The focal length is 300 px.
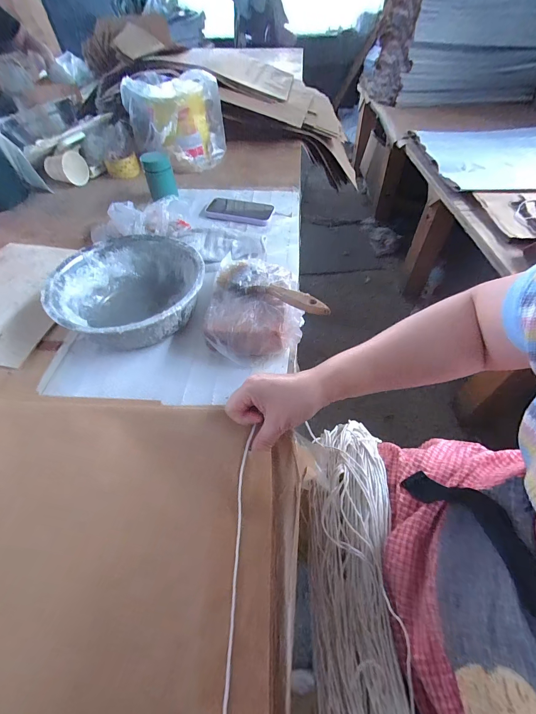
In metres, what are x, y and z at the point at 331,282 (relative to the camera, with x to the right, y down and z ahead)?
(0.335, -0.392, 1.592)

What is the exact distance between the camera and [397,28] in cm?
166.0

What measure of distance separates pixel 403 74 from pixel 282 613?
2.210 m

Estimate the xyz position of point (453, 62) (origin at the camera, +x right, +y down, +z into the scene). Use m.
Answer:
(0.953, -1.509, 1.543)

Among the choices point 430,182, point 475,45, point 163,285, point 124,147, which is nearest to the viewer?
point 163,285

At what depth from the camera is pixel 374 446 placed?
41.8 centimetres

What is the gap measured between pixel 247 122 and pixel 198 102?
0.231 meters

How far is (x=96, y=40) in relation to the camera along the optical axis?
1528mm

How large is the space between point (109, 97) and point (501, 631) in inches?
60.23

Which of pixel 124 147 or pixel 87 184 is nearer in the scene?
pixel 87 184

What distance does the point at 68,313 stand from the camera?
1.401 feet

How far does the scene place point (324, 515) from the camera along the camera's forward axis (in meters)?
0.373

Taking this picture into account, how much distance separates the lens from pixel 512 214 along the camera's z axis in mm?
900

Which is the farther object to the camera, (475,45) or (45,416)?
(475,45)

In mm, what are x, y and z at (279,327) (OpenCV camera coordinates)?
(16, -39, 396)

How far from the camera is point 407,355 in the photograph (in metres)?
0.339

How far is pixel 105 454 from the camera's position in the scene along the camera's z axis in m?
0.318

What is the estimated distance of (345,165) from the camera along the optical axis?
3.645 feet

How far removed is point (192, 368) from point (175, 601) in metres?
0.259

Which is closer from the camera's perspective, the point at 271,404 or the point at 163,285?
the point at 271,404

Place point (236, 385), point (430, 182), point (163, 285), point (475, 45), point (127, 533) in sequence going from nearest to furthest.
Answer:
point (127, 533) < point (236, 385) < point (163, 285) < point (430, 182) < point (475, 45)

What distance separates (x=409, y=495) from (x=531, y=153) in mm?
1561

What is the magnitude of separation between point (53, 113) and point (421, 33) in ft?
5.352
